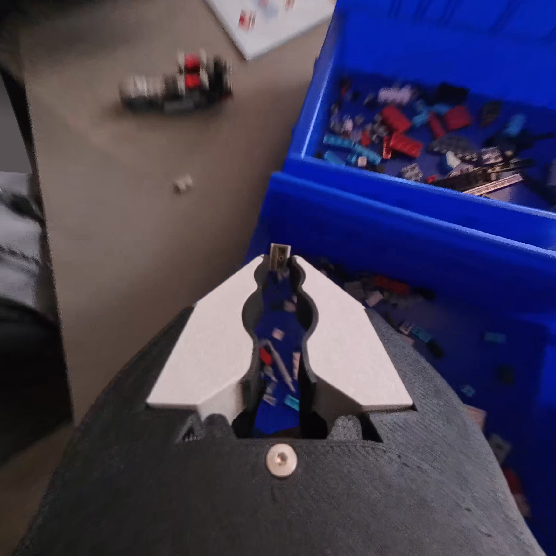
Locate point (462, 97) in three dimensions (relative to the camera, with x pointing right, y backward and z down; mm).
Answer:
(198, -273, -191)

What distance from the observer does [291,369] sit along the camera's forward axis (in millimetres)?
237

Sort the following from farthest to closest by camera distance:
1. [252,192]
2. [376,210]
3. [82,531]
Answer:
[252,192] > [376,210] > [82,531]

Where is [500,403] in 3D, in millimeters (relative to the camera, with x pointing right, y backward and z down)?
(196, -218, 110)

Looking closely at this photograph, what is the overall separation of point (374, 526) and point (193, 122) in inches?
14.06

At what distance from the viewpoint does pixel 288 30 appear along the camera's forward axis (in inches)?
12.35

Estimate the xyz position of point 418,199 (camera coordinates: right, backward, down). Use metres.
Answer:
(0.091, -0.164, -0.050)

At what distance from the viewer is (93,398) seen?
247 mm

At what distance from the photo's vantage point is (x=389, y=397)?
65 mm

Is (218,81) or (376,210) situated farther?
(218,81)

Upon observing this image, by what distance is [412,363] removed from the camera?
0.075m

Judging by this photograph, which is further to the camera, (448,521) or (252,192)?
(252,192)

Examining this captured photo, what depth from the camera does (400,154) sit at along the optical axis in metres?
0.272

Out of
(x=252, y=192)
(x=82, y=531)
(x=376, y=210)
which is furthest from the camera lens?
(x=252, y=192)

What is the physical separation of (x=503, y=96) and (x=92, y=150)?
45.7 centimetres

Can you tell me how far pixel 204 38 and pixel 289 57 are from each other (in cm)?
10.9

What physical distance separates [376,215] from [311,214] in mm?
46

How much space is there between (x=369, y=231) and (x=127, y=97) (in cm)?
30.4

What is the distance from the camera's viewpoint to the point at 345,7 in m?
0.251

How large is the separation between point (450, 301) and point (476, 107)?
0.708 feet

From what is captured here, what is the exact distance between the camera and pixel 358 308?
9.7cm

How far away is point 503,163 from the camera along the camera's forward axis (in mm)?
255

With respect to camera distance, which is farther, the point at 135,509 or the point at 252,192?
the point at 252,192
